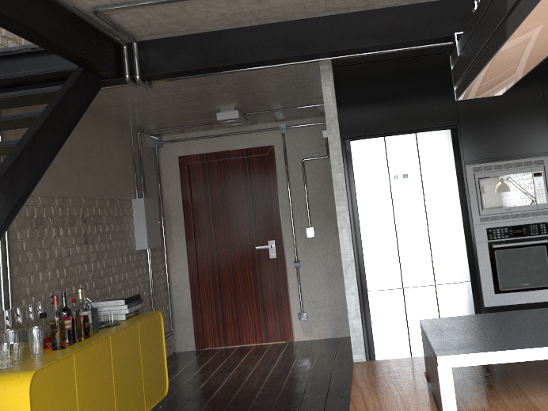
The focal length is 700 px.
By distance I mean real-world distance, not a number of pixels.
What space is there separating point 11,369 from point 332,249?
4778 millimetres

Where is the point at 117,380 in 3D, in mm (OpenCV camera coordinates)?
(-988, 1099, 4584)

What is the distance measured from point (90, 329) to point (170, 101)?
2.29m

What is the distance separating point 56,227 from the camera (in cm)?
540

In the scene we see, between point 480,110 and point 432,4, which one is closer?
point 432,4

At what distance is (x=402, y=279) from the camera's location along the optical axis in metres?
4.94

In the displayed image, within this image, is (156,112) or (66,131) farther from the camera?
(156,112)

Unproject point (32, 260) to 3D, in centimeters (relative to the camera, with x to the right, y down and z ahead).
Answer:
(-167, 38, 497)

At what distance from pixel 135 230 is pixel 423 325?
4912 mm

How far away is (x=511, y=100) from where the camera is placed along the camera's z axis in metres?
4.85

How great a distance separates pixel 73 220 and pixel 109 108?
105 centimetres

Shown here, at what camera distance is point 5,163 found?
286cm

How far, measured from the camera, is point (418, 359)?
296cm

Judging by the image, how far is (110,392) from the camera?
4448mm

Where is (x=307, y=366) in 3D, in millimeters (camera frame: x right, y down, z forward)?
(312, 1473, 6632)

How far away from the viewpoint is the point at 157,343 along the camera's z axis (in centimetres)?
544

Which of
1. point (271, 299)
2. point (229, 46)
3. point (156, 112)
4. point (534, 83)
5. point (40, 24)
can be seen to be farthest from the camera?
point (271, 299)

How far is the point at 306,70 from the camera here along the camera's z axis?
210 inches

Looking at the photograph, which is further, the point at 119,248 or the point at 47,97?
the point at 119,248

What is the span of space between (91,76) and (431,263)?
2606mm

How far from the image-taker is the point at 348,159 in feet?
18.0

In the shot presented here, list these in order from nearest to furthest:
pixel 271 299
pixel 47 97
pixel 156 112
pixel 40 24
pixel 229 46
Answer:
1. pixel 40 24
2. pixel 47 97
3. pixel 229 46
4. pixel 156 112
5. pixel 271 299

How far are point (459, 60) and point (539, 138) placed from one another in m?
3.49
